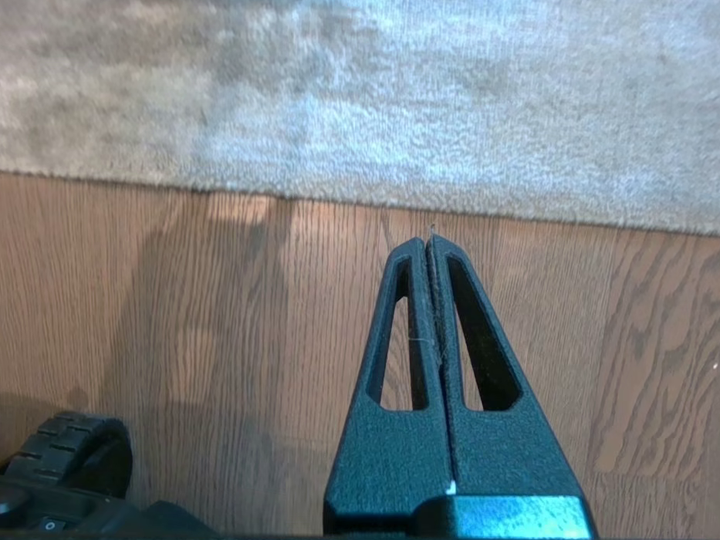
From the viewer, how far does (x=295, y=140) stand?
53.5 cm

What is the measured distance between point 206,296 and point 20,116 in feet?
0.924

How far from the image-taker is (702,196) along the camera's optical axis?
1.612 ft

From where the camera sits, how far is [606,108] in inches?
19.50

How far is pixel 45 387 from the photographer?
600mm

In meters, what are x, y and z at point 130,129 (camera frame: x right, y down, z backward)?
(-0.247, -0.151, -0.551)

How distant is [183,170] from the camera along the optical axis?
54.8cm

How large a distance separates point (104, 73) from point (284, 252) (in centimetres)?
27.2

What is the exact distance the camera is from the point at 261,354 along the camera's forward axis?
1.856 feet

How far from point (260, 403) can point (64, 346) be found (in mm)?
239

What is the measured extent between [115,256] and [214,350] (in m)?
0.155

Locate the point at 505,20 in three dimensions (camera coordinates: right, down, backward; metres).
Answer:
(0.149, -0.255, -0.501)

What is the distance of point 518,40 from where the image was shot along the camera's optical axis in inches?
19.71

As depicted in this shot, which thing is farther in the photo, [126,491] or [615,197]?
[126,491]

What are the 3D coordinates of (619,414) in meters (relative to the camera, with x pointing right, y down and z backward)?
(0.280, 0.156, -0.519)

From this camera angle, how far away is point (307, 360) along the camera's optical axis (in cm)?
55.9

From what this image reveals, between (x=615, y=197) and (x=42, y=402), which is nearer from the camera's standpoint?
(x=615, y=197)

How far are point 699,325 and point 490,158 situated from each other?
0.285m

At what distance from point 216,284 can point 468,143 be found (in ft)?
1.033

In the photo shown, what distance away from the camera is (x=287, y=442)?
0.569 metres
